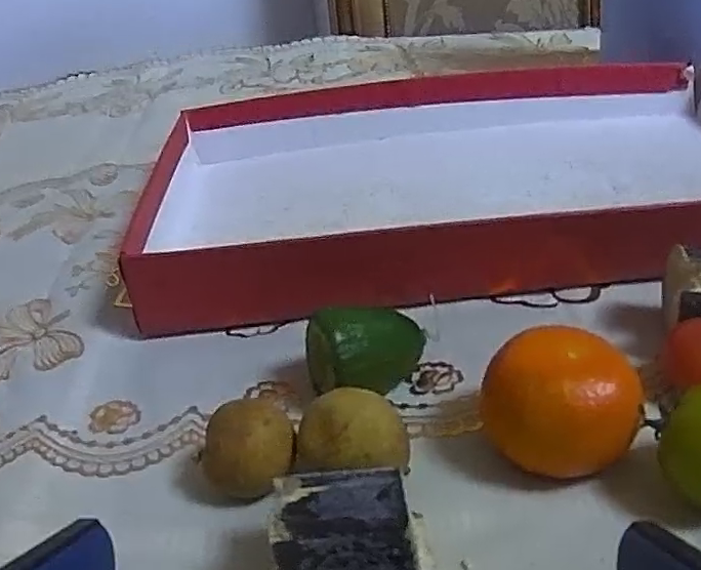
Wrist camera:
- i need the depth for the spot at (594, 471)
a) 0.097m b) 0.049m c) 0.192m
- c
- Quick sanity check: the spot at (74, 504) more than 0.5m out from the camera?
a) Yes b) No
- b
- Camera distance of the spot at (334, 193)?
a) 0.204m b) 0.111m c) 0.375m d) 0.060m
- c
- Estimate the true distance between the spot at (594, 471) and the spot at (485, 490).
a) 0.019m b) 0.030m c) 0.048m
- b
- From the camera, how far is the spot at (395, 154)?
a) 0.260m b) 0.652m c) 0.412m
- c
